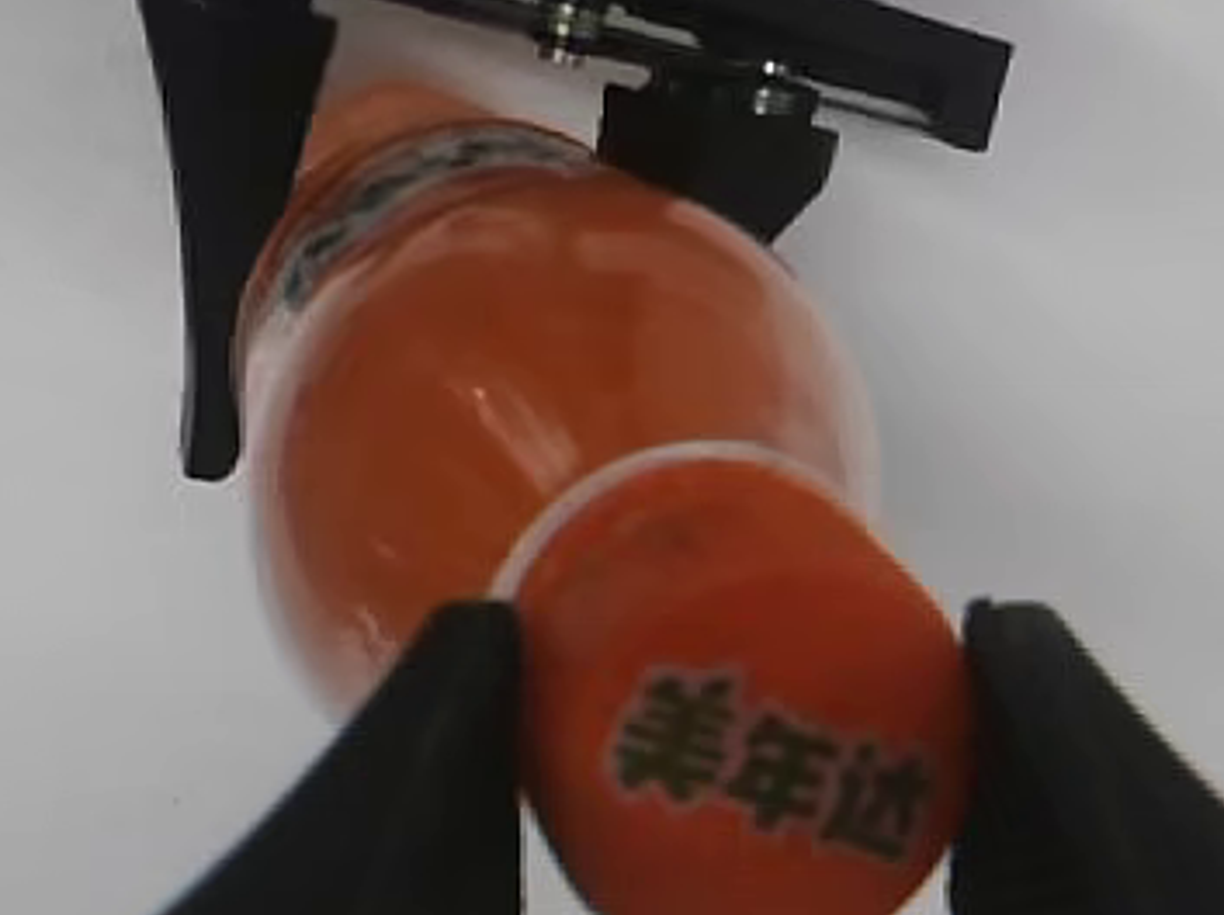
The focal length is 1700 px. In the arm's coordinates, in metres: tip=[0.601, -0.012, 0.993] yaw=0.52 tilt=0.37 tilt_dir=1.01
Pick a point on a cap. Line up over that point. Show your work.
Cap: at (740, 778)
Going straight down, the gripper lands at: (748, 739)
Gap right in the picture ≈ -0.006 m
Gap up in the picture ≈ 0.006 m (as if seen from straight overhead; perspective puts the point's pixel below the landing spot)
Picture right, in the arm's axes = (cos(yaw), sin(yaw)) = (cos(0.52), sin(0.52)) = (0.868, 0.497)
Picture up, in the arm's axes = (-sin(yaw), cos(yaw)) = (-0.497, 0.868)
Move = gap right * picture right + gap up * picture up = -0.006 * (0.868, 0.497) + 0.006 * (-0.497, 0.868) = (-0.008, 0.002) m
Goal = tip + move = (0.601, -0.012) + (-0.008, 0.002) = (0.593, -0.010) m
Length of the move = sqrt((-0.008)^2 + 0.002^2) = 0.008 m
Already lined up (within 0.02 m)? 0.008 < 0.02, so yes
